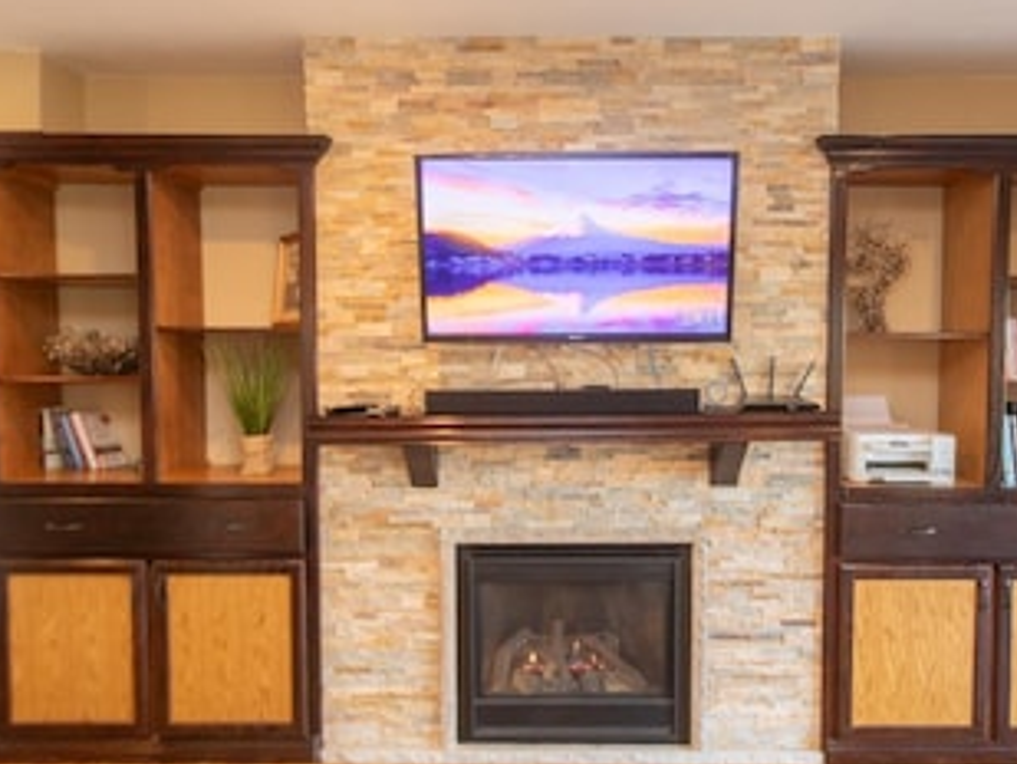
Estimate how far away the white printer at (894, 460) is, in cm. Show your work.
Endpoints: (845, 454), (956, 458)
True size ~ 40.7 cm
Size in pixels = sqrt((956 - 845)**2 + (458 - 454)**2) = 111 px
Focal length ~ 860 px
Distance = focal length * true size / size in pixels = 860 * 40.7 / 111 = 315.3 cm
